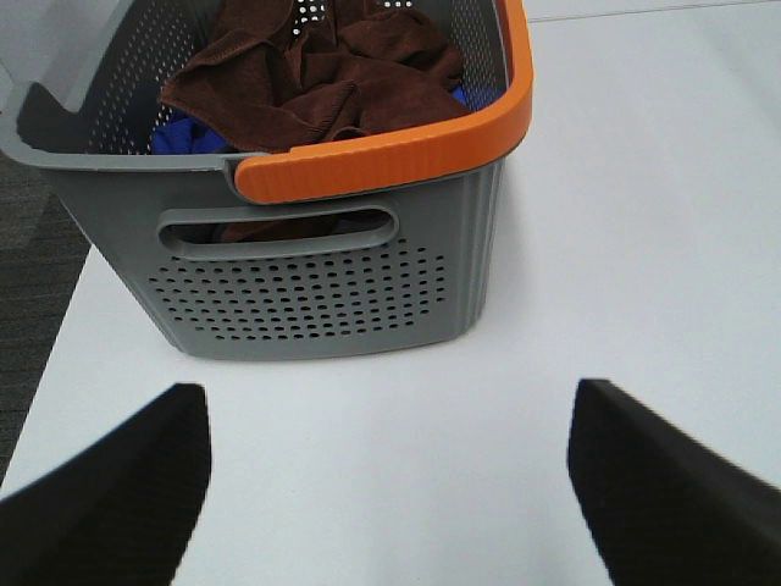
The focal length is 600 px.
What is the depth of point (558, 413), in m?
0.382
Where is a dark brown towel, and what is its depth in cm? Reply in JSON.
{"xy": [370, 70], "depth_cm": 47.9}
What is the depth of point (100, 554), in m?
0.077
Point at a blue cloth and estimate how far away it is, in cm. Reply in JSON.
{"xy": [186, 134], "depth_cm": 46.0}
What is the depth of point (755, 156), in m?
0.519
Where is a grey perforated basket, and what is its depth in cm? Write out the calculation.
Position in the image: (399, 283)
Endpoints: (37, 84), (467, 326)
Apparent size = sqrt((467 - 37)**2 + (326 - 84)**2) = 493 px
True size ~ 29.3 cm
Depth = focal length * true size / apparent size = 600 * 29.3 / 493 = 35.7 cm
